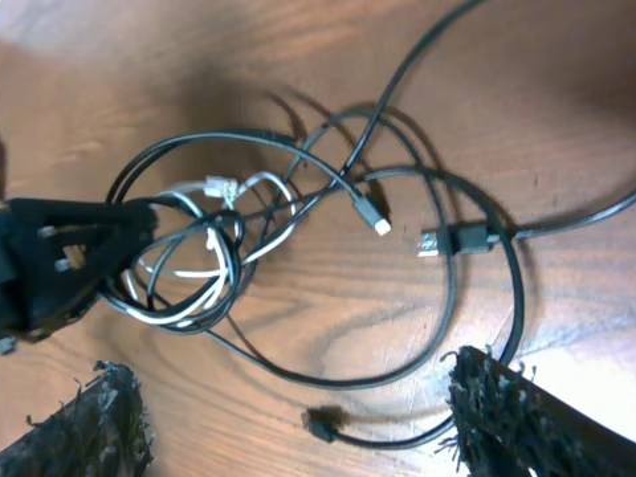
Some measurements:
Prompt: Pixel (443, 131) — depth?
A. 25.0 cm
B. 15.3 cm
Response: A. 25.0 cm

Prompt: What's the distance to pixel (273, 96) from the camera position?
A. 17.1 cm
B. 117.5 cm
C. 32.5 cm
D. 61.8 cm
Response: C. 32.5 cm

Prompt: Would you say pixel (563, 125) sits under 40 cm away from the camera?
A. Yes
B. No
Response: A. Yes

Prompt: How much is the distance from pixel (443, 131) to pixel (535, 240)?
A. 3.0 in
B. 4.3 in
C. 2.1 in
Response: A. 3.0 in

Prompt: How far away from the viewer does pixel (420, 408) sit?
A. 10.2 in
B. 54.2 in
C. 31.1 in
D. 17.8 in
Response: A. 10.2 in

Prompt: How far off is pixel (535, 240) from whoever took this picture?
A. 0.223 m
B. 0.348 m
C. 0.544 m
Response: A. 0.223 m

